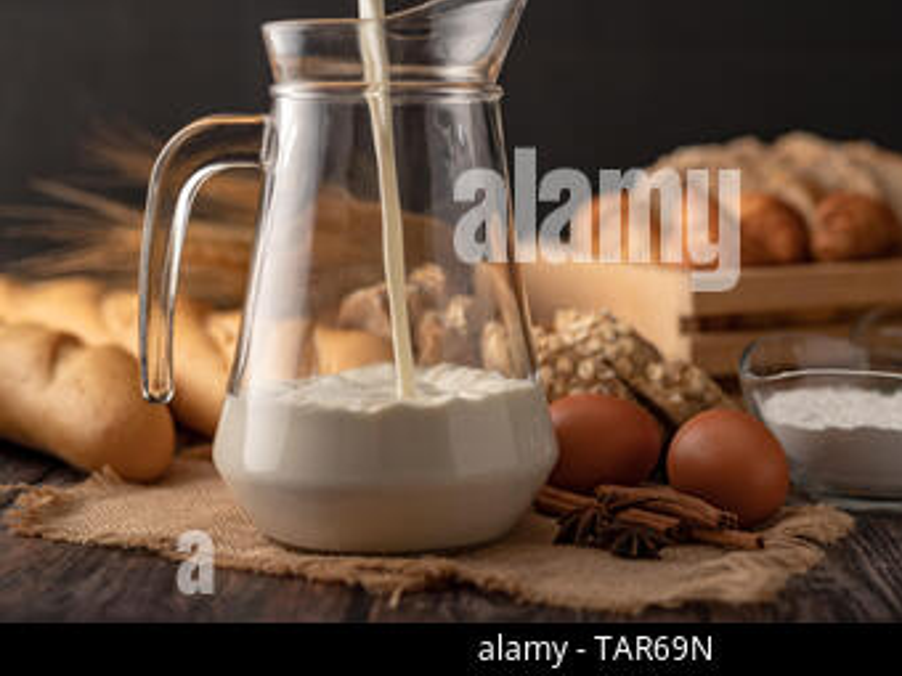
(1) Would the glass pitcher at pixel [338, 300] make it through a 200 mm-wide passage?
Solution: yes
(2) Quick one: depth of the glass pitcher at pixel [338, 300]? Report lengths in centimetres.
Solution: About 83.2 cm.
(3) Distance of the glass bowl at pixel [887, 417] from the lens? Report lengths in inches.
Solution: About 36.5 in from the camera.
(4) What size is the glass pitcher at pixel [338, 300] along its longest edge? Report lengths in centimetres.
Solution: around 20.6 cm
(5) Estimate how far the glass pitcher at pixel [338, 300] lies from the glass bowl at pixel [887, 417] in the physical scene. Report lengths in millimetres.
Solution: approx 250 mm
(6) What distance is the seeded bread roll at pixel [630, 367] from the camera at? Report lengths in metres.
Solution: Close to 0.995 m.
